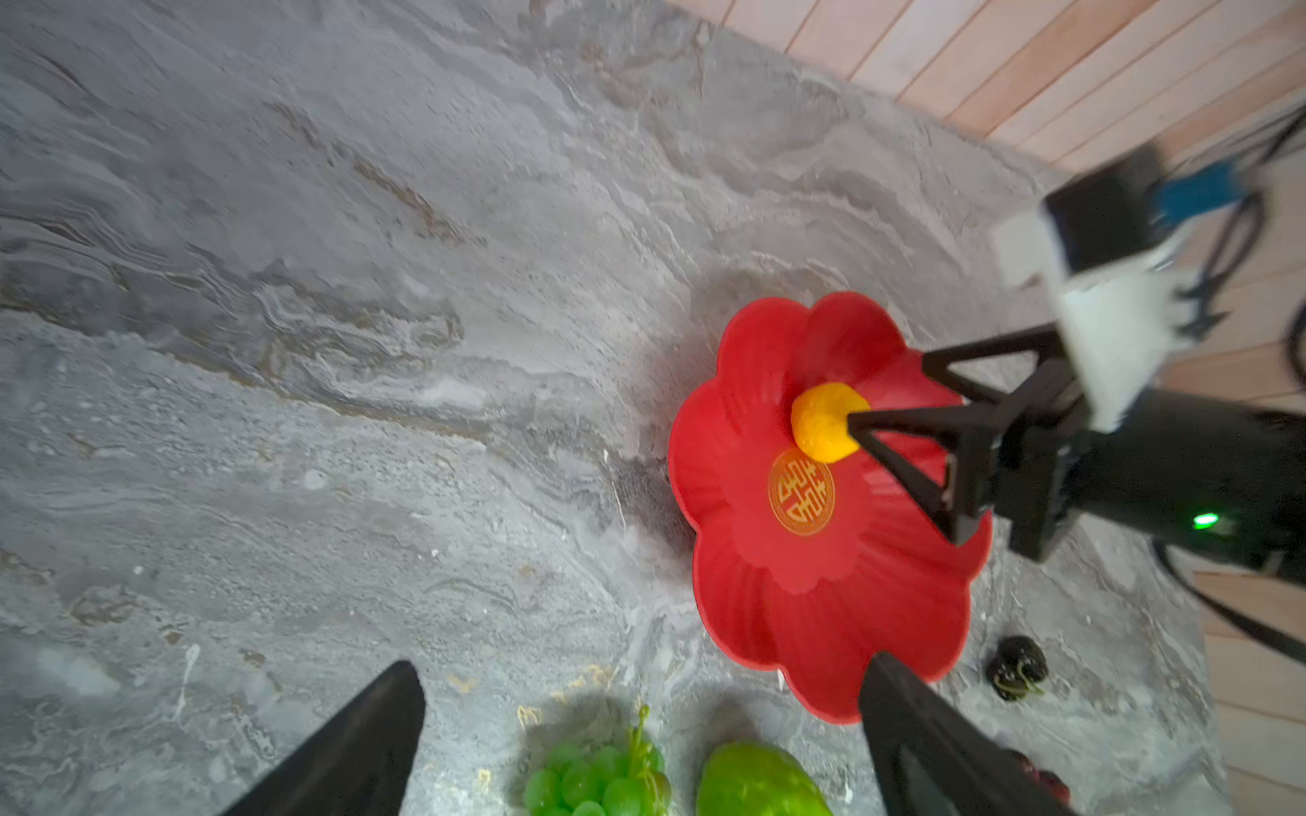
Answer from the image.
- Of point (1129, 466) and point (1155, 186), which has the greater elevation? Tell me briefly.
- It's point (1155, 186).
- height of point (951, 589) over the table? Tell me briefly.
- It's 4.5 cm up.
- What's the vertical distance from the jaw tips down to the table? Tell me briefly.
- I'd estimate 18.9 cm.
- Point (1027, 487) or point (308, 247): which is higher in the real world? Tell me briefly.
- Point (1027, 487) is higher.
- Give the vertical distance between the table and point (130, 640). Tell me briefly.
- It's 0.0 cm up.
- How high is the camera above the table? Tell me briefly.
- It's 28.5 cm up.
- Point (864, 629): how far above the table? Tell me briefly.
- Its height is 2.2 cm.
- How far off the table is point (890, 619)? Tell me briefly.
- Its height is 2.5 cm.
